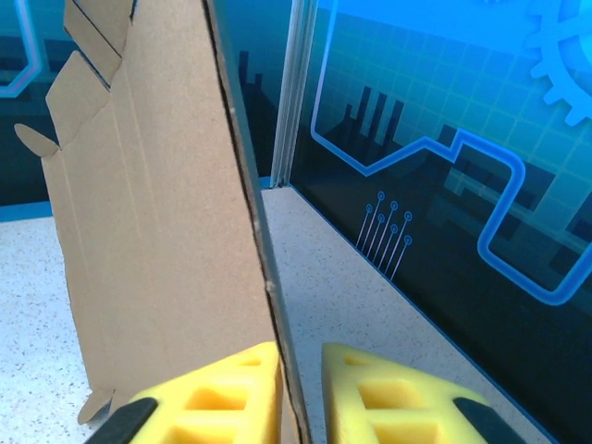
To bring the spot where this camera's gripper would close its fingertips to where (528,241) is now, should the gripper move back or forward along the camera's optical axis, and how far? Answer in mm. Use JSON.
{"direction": "forward", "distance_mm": 374}

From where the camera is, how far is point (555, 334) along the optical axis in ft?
1.49

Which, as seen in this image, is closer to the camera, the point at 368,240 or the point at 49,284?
the point at 49,284

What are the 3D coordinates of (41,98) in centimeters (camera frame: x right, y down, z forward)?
(-45.6, -22.6, 63.7)

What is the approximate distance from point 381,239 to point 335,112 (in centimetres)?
28.5

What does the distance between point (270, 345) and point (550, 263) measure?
0.48 metres

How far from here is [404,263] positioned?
0.66 meters

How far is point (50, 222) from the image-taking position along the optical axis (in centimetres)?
66.2

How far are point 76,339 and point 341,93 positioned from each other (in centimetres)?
62.7

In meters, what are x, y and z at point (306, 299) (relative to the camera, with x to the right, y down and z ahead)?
(0.015, 0.122, 0.601)

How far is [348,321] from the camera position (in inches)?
22.61

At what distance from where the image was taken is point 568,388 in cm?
45.1

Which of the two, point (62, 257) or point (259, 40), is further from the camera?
point (259, 40)

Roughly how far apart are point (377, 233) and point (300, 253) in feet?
0.52

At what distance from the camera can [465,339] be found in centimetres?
57.0

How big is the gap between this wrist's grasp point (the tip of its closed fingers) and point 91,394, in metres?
0.40

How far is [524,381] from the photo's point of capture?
49.8cm

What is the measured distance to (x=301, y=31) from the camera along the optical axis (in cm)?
78.0

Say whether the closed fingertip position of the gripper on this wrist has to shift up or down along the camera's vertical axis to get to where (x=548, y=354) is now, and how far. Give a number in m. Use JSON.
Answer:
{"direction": "down", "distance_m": 0.133}

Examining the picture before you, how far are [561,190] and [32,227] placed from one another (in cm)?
81.9

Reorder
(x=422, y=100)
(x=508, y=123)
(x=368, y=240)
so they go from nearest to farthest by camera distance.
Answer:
1. (x=508, y=123)
2. (x=422, y=100)
3. (x=368, y=240)

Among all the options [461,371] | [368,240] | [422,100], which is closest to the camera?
[461,371]

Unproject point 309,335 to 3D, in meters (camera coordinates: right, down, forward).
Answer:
(0.018, 0.163, 0.539)

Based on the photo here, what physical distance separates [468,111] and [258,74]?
0.48 m

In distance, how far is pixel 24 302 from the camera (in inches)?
19.99

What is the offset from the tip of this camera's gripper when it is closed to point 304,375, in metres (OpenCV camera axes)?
(0.009, 0.165, 0.390)

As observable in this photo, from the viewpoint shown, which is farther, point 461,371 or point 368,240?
point 368,240
